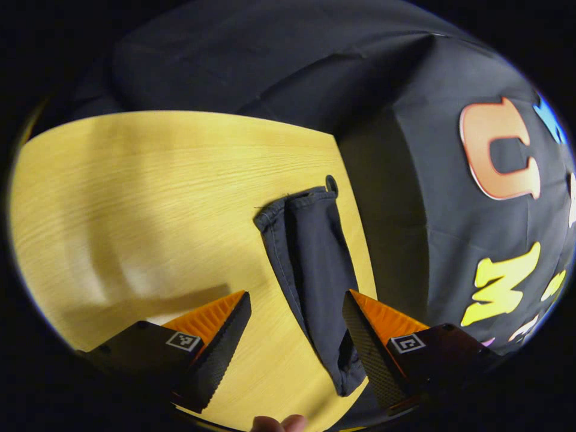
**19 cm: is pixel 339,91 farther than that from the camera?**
yes

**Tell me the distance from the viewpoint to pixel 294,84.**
approximately 41.0 cm

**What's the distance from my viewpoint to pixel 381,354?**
approximately 6.0 cm

